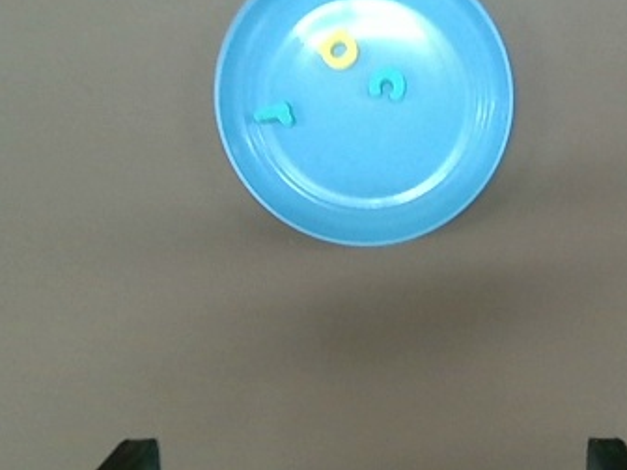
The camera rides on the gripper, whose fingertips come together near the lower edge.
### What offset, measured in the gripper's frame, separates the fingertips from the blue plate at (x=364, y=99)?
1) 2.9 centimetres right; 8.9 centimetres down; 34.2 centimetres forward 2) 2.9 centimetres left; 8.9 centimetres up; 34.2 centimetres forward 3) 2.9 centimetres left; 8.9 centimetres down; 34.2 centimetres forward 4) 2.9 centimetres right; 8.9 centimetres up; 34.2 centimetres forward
2) 2.9 centimetres left; 8.9 centimetres up; 34.2 centimetres forward

